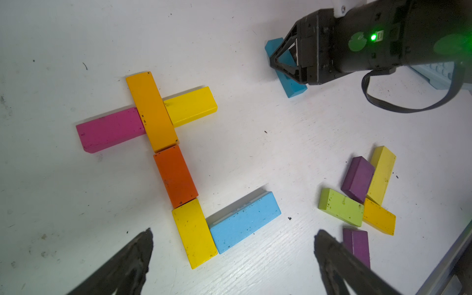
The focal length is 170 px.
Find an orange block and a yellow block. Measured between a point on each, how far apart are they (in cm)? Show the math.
Orange block: pixel (176, 176), depth ≈ 18.5 cm
Yellow block: pixel (190, 106), depth ≈ 20.6 cm
Gap across the image ≈ 7.9 cm
Depth gap = 20.6 - 18.5 = 2.1 cm
Total distance = sqrt(gap across the image^2 + depth gap^2) = sqrt(7.9^2 + 2.1^2) = 8.2 cm
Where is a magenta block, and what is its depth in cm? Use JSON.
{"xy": [109, 129], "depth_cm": 17.9}
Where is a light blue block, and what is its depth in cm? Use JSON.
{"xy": [245, 222], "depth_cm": 19.3}
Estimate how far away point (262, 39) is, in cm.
27.4
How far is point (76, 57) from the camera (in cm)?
20.0
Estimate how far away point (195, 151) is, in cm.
21.0
